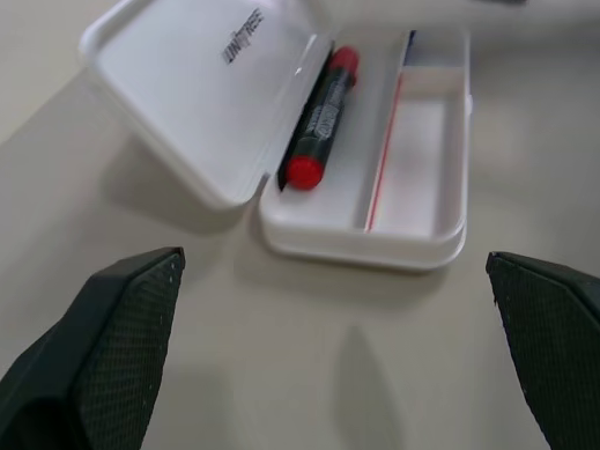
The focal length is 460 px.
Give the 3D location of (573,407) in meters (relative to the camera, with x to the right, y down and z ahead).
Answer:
(0.043, 0.029, 0.070)

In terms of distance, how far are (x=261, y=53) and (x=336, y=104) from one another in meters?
0.049

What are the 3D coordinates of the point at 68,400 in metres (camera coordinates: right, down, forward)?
(-0.029, 0.022, 0.057)

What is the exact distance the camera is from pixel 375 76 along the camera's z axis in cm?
28.6

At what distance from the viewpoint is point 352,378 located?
0.158m

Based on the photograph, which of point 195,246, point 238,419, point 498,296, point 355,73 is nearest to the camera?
point 498,296

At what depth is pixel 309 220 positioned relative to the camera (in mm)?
214

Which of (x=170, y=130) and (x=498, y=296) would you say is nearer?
(x=498, y=296)

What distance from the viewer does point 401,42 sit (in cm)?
30.3

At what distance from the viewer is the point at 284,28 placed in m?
0.275

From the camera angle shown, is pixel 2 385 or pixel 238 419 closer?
pixel 2 385

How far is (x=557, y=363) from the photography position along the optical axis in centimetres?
7.4

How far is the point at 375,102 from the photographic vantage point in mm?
270

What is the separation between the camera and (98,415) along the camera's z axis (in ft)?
0.204

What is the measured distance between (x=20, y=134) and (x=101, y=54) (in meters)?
0.183

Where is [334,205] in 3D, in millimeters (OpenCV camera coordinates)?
(16, -9, 219)

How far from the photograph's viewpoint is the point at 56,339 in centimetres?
6.4

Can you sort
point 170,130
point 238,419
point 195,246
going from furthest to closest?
point 195,246, point 170,130, point 238,419

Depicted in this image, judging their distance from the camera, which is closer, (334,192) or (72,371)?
(72,371)

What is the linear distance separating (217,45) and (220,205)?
85 mm

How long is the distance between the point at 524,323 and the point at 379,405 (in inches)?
3.01

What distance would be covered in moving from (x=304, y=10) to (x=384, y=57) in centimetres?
6.0
